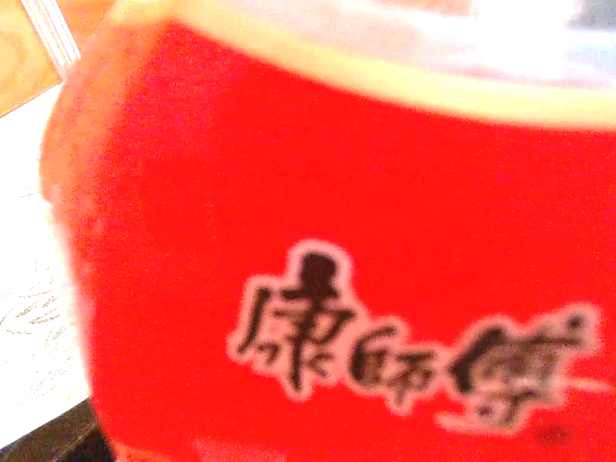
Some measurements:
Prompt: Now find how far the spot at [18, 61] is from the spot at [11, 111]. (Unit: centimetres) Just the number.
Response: 10.9

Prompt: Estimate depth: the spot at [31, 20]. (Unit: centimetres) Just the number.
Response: 64.1

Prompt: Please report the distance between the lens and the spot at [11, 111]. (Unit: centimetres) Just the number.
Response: 58.3

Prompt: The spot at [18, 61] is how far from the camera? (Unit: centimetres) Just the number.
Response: 62.6

